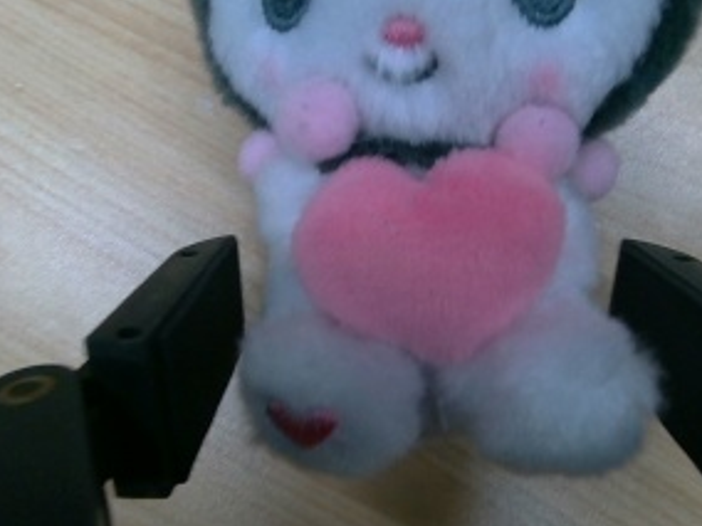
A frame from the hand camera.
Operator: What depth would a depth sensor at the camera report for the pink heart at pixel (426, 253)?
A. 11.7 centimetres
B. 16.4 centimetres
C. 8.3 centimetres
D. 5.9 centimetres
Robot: D
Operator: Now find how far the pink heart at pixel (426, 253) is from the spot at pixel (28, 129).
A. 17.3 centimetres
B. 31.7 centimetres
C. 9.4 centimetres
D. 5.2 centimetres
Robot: C
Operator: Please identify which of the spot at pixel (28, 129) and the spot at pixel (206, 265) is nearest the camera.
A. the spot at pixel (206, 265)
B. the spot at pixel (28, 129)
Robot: A
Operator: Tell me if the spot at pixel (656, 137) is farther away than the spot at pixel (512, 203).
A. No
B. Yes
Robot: B
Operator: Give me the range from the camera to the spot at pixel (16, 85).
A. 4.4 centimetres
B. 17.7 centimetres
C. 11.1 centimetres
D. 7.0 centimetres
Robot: C
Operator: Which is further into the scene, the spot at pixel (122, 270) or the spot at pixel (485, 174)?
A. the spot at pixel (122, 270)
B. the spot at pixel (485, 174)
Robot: A
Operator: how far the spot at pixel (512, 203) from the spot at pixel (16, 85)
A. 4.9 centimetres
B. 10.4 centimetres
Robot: B
